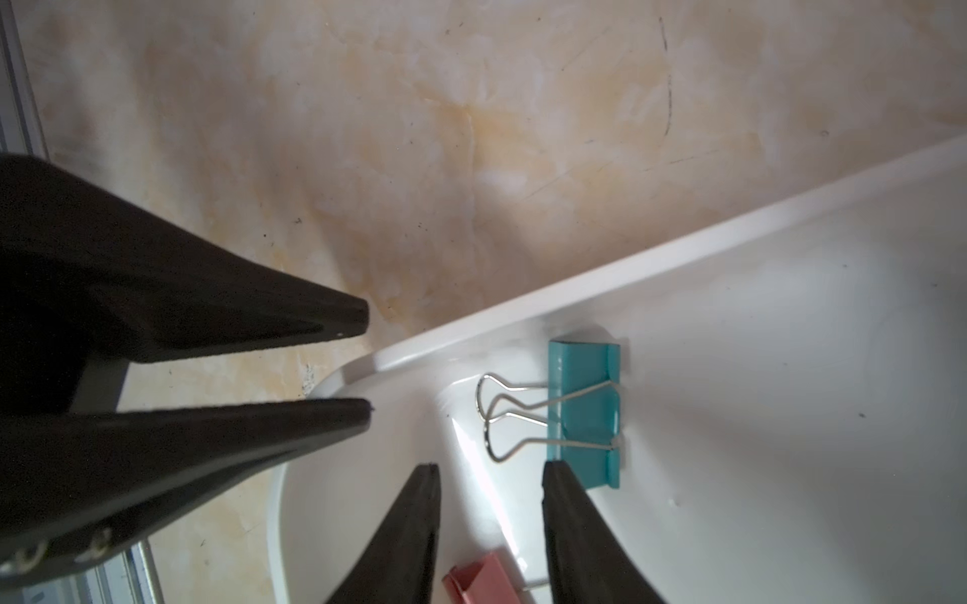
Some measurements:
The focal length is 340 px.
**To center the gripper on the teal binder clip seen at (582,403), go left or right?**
right

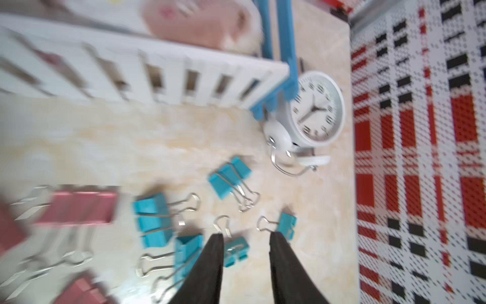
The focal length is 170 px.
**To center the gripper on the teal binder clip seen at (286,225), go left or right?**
right

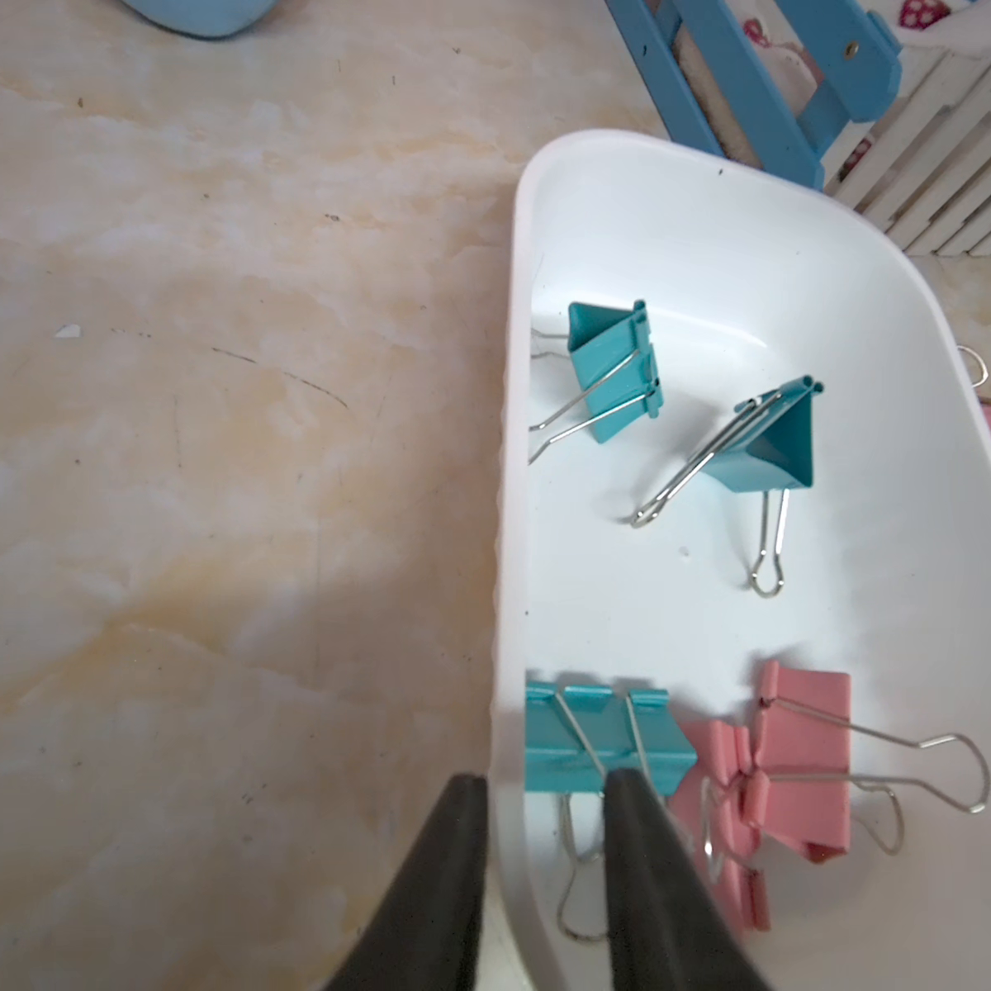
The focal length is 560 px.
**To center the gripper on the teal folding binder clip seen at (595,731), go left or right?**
right

